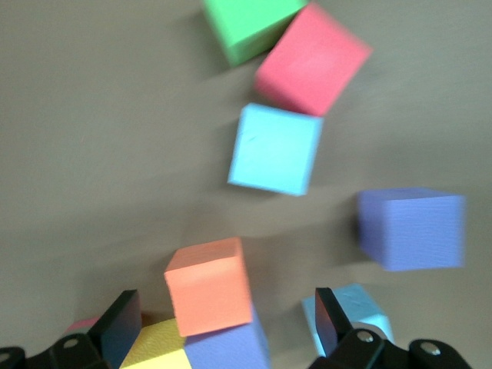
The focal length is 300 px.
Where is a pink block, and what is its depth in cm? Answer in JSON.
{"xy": [317, 57], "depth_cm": 22.5}
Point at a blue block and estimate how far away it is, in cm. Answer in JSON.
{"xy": [277, 140], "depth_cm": 23.2}
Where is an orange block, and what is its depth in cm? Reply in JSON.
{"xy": [205, 276], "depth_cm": 24.1}
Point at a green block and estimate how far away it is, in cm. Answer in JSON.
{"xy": [248, 27], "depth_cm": 22.0}
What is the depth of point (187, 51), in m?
0.28
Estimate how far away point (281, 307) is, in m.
0.31
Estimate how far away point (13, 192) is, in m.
0.29
